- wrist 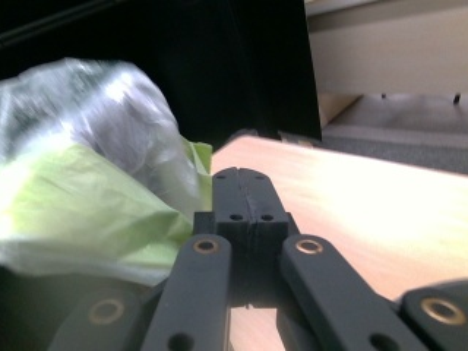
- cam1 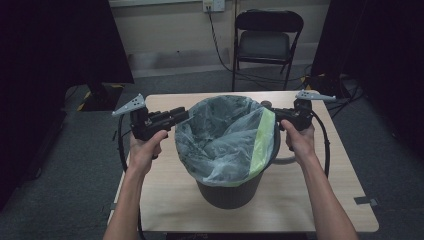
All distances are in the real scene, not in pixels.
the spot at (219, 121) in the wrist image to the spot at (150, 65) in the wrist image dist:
532 millimetres
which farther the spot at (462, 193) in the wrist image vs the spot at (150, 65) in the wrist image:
the spot at (150, 65) in the wrist image
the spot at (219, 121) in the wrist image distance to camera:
1810 millimetres
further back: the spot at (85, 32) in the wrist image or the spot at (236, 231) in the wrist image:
the spot at (85, 32) in the wrist image
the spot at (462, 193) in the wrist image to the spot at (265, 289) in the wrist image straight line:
386 millimetres
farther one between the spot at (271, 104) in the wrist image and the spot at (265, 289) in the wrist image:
the spot at (271, 104) in the wrist image
